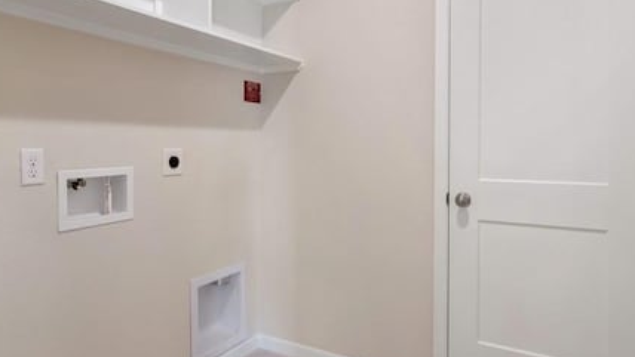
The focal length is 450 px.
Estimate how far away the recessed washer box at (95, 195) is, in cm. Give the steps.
Opposite edges: (57, 199), (133, 199)
True span ≈ 30.3 cm
Apparent span = 133 − 57 = 76 px
Depth = focal length × true span / apparent span = 450 × 30.3 / 76 = 179.4 cm
